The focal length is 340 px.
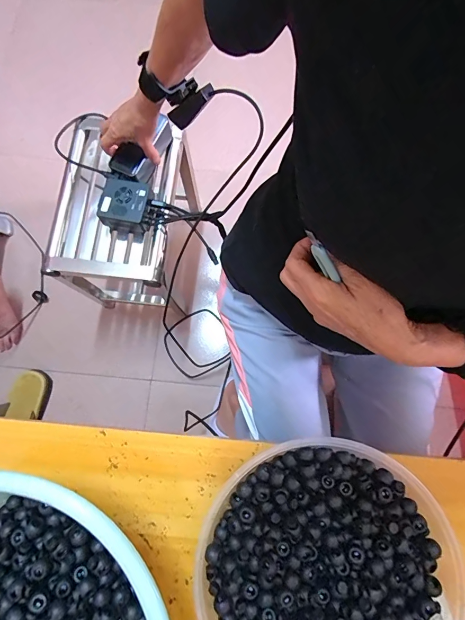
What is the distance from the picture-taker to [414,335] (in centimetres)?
27.2

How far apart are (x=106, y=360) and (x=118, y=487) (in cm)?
57.5

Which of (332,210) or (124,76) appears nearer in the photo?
(332,210)

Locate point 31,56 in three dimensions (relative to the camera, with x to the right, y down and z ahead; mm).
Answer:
(-763, -960, 1303)

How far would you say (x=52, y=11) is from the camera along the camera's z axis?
4.133ft

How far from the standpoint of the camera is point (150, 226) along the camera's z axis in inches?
24.25

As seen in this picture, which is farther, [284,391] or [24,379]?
[24,379]

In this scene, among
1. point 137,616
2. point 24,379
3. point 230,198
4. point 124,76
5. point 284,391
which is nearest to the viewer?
point 137,616

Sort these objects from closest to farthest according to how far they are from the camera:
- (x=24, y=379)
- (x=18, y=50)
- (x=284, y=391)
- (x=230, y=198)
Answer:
(x=284, y=391)
(x=230, y=198)
(x=24, y=379)
(x=18, y=50)

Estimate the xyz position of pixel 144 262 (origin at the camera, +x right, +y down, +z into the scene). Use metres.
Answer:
(-0.155, -0.084, 0.607)

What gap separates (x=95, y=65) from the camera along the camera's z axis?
150.7 centimetres

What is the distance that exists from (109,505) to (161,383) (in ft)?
1.699

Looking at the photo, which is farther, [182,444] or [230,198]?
[230,198]

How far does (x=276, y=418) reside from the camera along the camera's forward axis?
423mm

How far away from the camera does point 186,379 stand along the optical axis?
0.862m

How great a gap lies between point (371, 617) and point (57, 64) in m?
1.882

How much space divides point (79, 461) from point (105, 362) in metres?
0.549

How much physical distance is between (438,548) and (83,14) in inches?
72.96

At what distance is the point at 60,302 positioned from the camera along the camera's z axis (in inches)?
35.84

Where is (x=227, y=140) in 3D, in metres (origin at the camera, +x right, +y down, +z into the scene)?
(-0.013, -0.428, 0.869)

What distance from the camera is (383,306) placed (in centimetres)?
27.6

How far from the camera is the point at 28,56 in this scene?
1292 millimetres

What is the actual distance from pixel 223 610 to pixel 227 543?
1.99 inches
